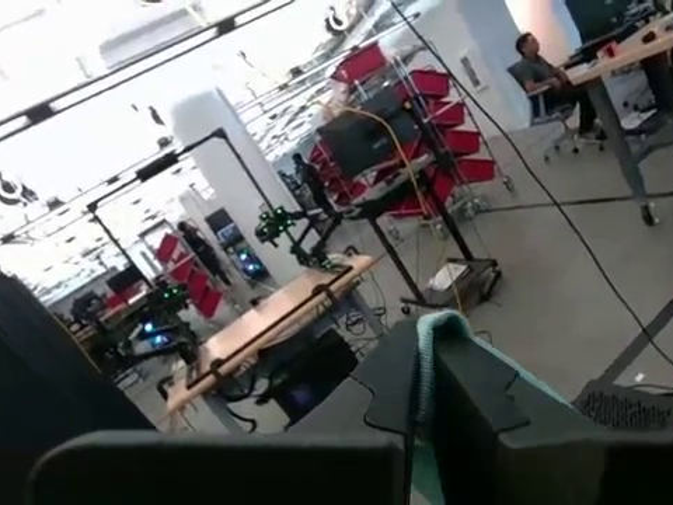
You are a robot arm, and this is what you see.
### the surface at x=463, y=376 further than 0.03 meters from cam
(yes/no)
yes

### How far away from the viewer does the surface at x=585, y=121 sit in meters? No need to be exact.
4.1 meters

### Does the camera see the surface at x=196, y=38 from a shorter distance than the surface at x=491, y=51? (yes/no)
yes

